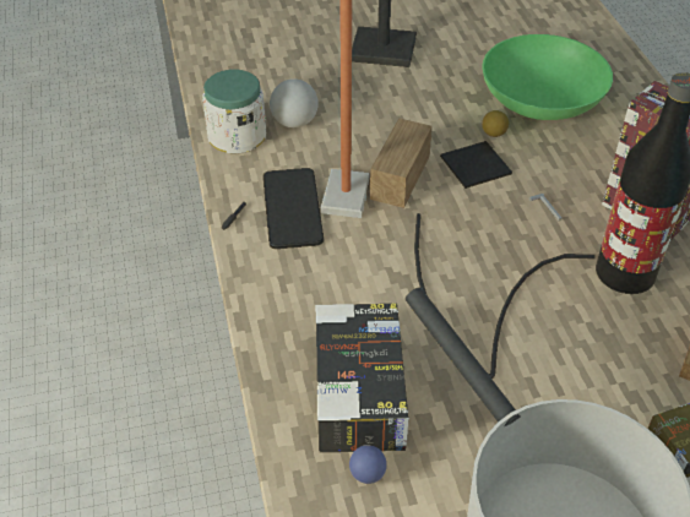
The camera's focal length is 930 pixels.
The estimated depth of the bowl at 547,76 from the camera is 5 feet.
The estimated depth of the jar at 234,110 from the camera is 4 feet.
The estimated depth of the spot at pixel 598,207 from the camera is 4 feet.
